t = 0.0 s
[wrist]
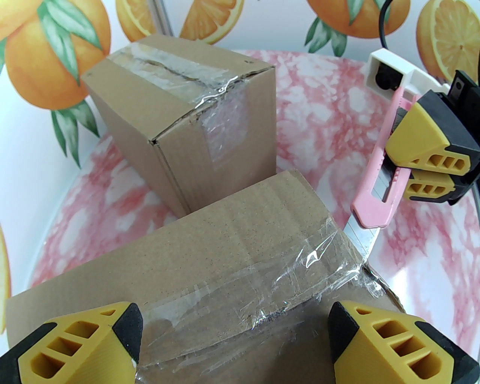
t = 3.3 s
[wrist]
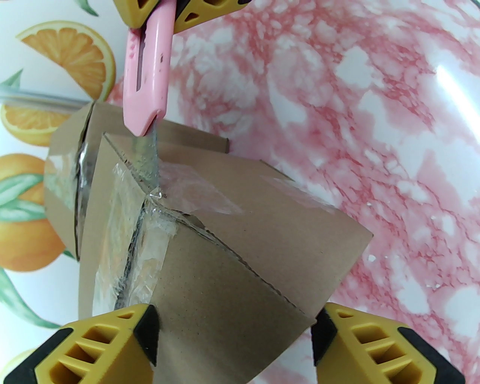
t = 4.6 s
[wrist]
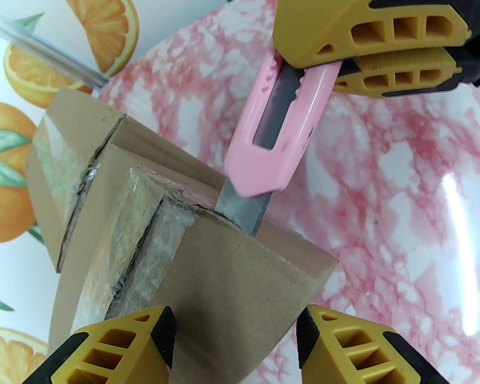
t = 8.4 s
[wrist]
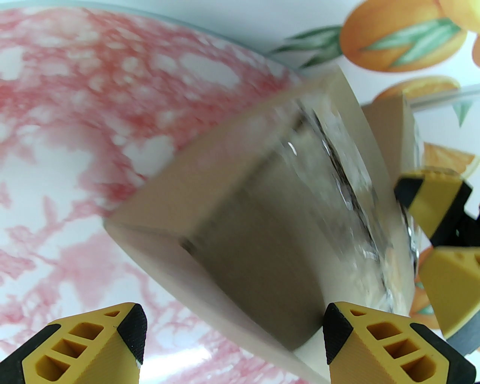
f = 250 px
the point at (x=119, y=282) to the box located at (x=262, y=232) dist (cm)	16.8
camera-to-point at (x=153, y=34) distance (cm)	23.3
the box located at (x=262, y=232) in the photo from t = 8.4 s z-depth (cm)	8.0
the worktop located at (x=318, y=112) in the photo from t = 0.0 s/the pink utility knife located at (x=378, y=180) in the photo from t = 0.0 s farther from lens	worktop
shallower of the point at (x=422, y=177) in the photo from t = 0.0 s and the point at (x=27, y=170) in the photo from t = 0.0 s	point at (x=422, y=177) in the photo from t = 0.0 s
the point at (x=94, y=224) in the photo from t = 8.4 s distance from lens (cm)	18.5
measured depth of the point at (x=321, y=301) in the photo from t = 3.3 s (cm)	7.0
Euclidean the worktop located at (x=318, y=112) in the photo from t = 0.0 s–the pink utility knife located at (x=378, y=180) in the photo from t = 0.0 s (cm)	31.2
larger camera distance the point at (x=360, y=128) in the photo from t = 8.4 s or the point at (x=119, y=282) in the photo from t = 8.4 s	point at (x=119, y=282) in the photo from t = 8.4 s
